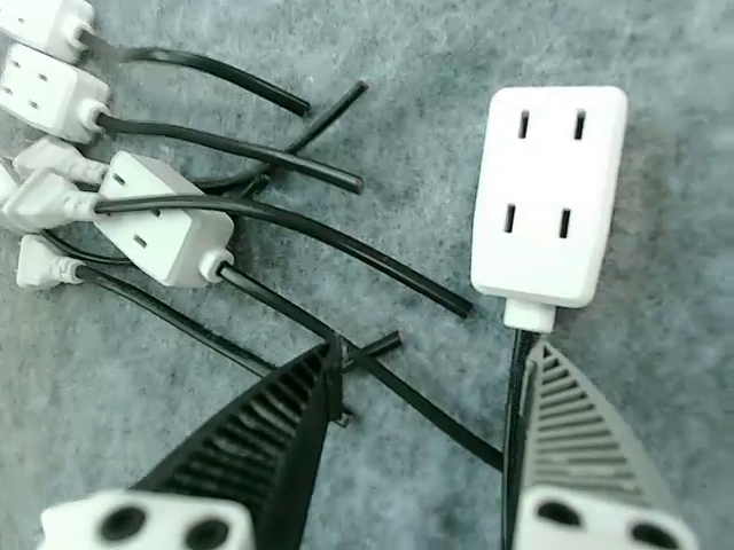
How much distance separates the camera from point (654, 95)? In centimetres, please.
It's about 12 centimetres away.
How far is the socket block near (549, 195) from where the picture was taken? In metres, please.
0.12 metres, roughly.
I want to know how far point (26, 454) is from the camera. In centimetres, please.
Close to 24 centimetres.
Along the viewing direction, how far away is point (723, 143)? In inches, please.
Somewhere near 5 inches.
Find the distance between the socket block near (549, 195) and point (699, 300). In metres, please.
roughly 0.04 metres
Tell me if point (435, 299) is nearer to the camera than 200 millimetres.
Yes
